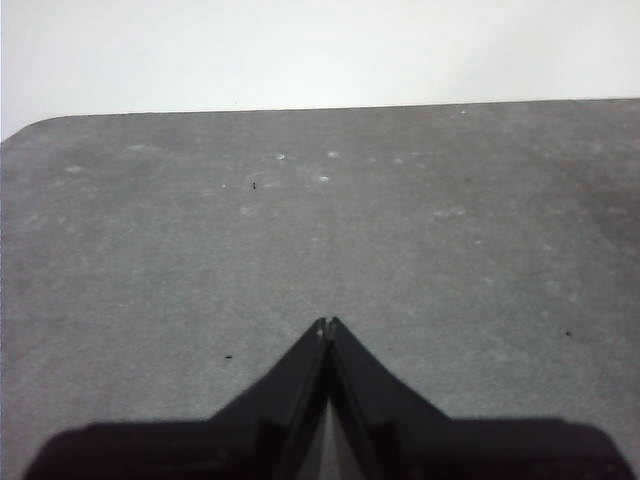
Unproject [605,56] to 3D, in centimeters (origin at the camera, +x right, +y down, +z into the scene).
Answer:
(44.3, -29.4, 72.6)

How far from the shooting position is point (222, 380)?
267 millimetres

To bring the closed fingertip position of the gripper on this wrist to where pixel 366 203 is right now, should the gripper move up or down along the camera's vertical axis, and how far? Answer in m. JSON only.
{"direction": "up", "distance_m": 0.064}

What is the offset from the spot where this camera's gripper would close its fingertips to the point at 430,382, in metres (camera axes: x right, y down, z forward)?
(0.060, 0.056, 0.132)

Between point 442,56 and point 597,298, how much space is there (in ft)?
1.637

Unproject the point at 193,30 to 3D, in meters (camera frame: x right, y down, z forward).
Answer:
(-0.191, -0.300, 0.651)

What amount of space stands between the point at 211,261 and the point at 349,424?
29.6 cm

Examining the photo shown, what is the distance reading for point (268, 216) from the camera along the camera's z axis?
432mm

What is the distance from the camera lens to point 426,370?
272mm

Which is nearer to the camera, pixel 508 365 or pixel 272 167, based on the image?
pixel 508 365

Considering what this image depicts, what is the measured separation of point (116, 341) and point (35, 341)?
0.053 meters

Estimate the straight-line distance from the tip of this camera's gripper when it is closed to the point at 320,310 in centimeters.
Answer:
18.6

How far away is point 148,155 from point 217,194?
0.499 ft

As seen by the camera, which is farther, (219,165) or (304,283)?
(219,165)

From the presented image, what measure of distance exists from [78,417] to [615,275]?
1.237 ft

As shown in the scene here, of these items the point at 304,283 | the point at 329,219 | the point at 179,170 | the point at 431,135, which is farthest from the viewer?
the point at 431,135

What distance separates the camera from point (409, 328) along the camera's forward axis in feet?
0.993

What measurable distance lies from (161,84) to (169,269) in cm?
43.2

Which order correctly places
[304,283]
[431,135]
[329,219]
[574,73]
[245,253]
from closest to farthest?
[304,283]
[245,253]
[329,219]
[431,135]
[574,73]

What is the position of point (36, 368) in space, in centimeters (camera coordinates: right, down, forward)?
(-17.6, 7.7, 27.6)

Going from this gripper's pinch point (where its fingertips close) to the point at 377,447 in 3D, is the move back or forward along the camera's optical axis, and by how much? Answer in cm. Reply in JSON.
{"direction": "back", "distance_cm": 6.4}

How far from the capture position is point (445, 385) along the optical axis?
0.263 meters

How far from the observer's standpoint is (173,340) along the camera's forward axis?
0.967 ft

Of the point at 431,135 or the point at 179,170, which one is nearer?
the point at 179,170

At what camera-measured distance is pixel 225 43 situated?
26.13 inches

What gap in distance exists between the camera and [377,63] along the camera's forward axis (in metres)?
0.700

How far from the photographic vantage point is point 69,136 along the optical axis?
0.620 metres
